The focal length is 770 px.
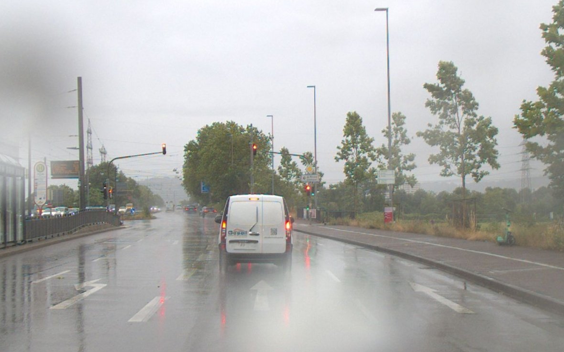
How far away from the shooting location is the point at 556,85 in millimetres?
21692

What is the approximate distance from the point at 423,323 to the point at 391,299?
34.6 metres

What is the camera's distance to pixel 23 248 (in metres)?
24.9

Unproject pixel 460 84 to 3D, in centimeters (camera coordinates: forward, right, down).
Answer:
(3601, 822, -403)

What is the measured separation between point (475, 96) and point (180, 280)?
23.3 meters

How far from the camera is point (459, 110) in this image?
118 ft

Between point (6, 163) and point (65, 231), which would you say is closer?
point (6, 163)

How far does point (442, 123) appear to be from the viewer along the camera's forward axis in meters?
36.0

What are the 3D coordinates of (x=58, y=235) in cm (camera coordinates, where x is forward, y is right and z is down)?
(3475, -1012, 256)

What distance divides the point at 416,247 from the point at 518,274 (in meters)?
9.87

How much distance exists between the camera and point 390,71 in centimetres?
4489

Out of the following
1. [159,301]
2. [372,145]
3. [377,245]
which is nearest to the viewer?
[159,301]

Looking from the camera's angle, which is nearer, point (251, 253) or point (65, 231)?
point (251, 253)

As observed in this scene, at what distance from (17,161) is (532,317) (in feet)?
70.4

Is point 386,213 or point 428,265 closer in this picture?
point 428,265

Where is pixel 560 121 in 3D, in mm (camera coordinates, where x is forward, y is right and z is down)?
(21743, 7756, -1445)

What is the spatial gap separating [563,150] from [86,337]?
60.6ft

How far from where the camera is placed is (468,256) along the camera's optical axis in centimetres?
2169

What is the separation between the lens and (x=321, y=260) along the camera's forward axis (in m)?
66.6

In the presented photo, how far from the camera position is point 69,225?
3776 cm

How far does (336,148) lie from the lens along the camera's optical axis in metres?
60.4

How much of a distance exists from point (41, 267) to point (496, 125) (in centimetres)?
2145

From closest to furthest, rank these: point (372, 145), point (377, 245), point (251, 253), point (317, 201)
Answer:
point (251, 253)
point (377, 245)
point (372, 145)
point (317, 201)
